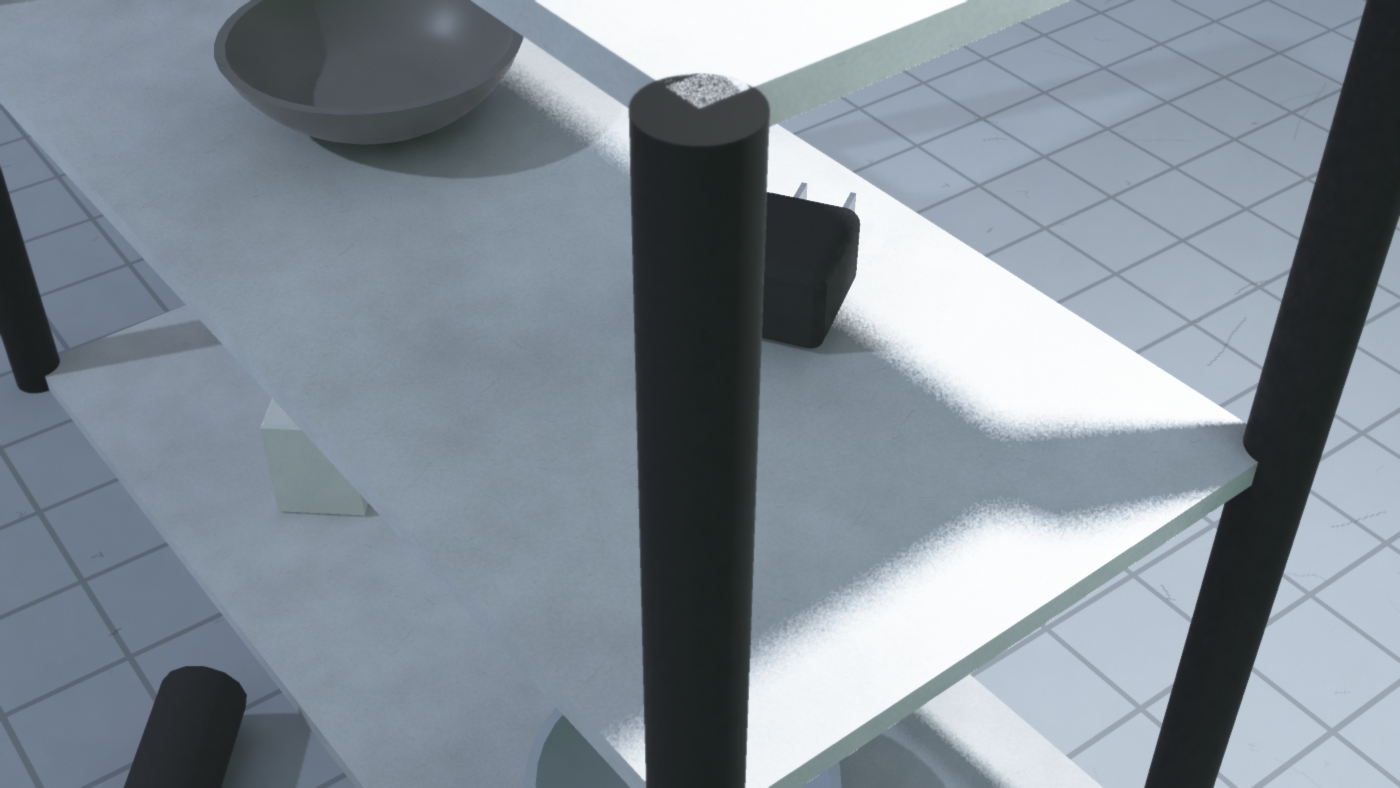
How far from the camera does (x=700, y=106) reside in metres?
0.20

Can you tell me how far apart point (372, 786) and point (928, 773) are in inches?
6.17

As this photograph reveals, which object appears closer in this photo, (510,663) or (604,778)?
(604,778)

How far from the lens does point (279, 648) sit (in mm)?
515

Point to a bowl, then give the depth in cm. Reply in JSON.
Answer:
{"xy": [364, 64], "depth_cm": 49.0}

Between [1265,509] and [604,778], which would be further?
[604,778]

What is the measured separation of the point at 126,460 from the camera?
22.81 inches

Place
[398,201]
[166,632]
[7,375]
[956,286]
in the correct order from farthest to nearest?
[7,375], [166,632], [398,201], [956,286]

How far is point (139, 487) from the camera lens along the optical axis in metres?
0.57

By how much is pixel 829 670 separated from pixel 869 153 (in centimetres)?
45.3

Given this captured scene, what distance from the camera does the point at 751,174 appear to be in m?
0.20

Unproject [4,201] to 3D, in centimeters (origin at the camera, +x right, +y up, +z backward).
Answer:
(-23.4, 6.5, -57.0)

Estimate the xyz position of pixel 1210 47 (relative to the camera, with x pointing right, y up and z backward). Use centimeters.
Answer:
(24.6, 16.7, -81.8)

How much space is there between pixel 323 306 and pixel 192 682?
136mm

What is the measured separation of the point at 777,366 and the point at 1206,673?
0.424 ft

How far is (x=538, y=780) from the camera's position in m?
0.44

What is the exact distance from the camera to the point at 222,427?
59.3cm

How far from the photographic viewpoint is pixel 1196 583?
547mm
